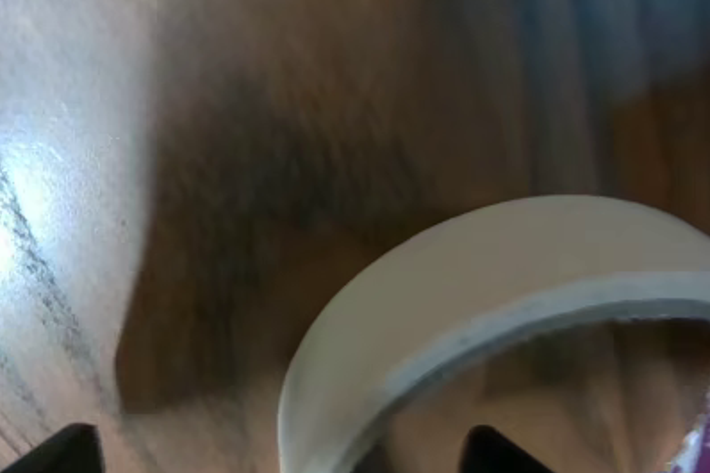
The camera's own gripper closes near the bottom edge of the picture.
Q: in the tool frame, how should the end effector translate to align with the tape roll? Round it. right by 0.03 m, up by 0.04 m
